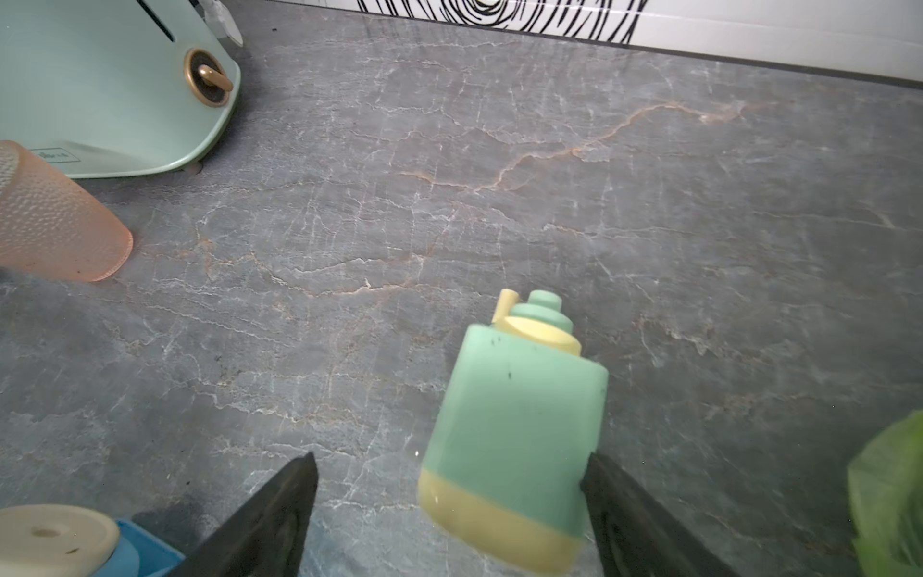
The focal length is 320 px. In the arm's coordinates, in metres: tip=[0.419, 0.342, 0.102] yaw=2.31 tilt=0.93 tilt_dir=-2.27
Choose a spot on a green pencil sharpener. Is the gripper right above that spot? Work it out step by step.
Green pencil sharpener: at (515, 430)
Spot straight below the gripper: (457, 470)
Offset right in the picture ≈ 0.019 m
Offset up in the picture ≈ 0.011 m
Picture right, in the arm's axes = (cos(yaw), sin(yaw)) = (cos(2.31), sin(2.31)) = (-0.674, 0.739)
Picture up, in the arm's axes = (-sin(yaw), cos(yaw)) = (-0.739, -0.674)
Move = offset right × picture right + offset up × picture up = 0.019 × (-0.674, 0.739) + 0.011 × (-0.739, -0.674) = (-0.021, 0.007) m
Target = tip + move = (0.419, 0.342) + (-0.021, 0.007) = (0.398, 0.349) m
Distance to move = √((-0.021)² + 0.007²) = 0.022 m
Lined up (within 0.02 m)? 0.022 ≥ 0.02, so no
